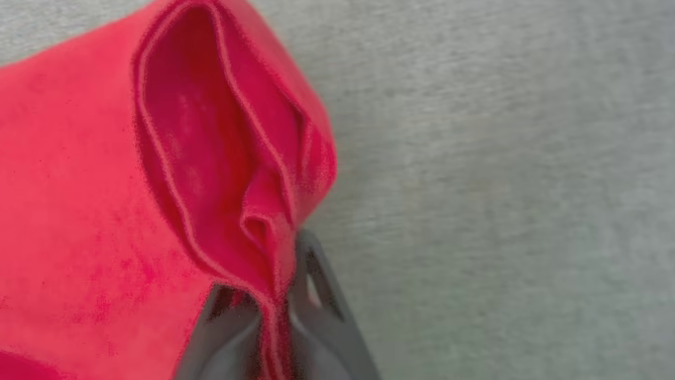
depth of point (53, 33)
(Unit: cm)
About 15.3 cm.
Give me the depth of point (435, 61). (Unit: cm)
About 14.6 cm.
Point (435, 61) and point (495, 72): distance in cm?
About 1.7 cm.
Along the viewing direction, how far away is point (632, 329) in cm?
About 13.9 cm.
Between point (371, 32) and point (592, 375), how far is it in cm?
About 11.2 cm.
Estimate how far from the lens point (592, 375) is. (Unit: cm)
About 13.9 cm.
